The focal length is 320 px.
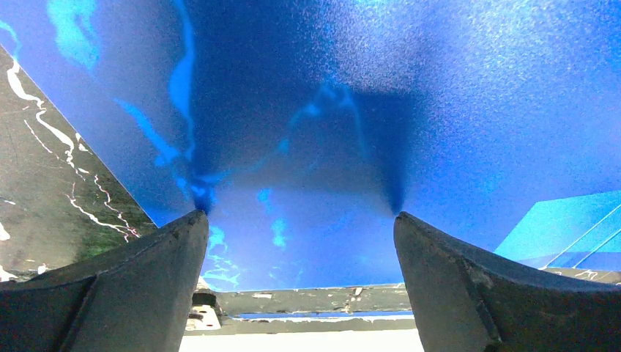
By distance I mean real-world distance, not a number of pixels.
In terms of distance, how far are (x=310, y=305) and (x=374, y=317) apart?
0.239 ft

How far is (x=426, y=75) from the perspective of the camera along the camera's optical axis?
0.10m

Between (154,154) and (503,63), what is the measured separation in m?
0.12

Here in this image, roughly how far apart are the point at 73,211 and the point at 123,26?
10.2cm

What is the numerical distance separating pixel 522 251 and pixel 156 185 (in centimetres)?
21.5

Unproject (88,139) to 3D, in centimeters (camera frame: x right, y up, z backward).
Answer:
(-7.6, 1.4, -11.1)

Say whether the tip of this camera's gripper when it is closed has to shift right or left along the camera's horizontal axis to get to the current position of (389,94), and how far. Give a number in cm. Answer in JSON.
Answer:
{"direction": "right", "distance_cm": 2.9}

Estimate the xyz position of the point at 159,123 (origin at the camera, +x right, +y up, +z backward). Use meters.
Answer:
(-0.049, 0.019, -0.106)

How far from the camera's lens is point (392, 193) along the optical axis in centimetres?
14.3

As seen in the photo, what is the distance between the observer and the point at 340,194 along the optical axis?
0.14 m

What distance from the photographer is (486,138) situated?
0.12 metres

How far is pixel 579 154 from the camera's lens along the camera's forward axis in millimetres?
128

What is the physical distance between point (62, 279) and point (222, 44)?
0.228 feet

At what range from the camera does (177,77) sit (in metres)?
0.09

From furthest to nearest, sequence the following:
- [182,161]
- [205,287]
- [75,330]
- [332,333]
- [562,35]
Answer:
[332,333] > [205,287] > [182,161] > [562,35] > [75,330]

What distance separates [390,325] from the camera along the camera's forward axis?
0.33 meters

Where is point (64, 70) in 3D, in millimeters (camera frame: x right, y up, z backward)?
(-69, 31, -90)

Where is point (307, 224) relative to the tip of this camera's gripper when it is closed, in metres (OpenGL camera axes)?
(0.004, -0.005, -0.012)

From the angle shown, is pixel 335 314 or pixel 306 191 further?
pixel 335 314

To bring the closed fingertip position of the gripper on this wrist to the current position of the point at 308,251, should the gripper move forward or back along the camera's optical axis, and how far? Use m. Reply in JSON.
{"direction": "forward", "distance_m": 0.035}

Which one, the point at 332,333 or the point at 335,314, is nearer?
the point at 335,314

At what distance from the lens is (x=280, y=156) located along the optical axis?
0.399ft

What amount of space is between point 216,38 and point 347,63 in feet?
0.12

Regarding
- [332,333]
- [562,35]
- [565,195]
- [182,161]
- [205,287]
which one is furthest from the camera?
[332,333]

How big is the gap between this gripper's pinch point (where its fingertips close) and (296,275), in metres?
0.08

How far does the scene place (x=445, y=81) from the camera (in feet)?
0.32

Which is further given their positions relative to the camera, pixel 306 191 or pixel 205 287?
pixel 205 287
